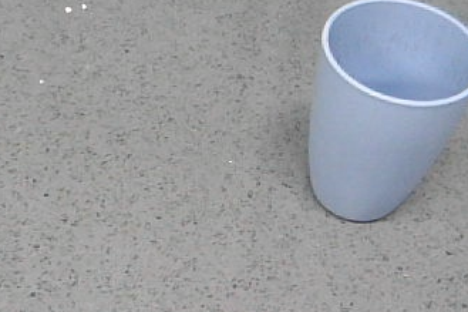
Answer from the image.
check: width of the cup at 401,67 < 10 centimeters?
Yes
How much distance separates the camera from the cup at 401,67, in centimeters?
38.1 centimeters
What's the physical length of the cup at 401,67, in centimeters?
11.7 centimeters
